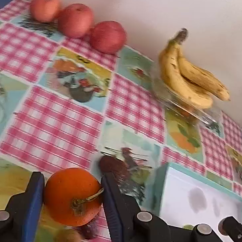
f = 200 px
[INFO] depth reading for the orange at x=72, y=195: 10.0 cm
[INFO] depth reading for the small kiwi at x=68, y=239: 18.9 cm
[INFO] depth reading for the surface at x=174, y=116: 42.9 cm
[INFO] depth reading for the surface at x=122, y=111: 34.9 cm
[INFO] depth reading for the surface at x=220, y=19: 40.7 cm
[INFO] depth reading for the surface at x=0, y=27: 30.8 cm
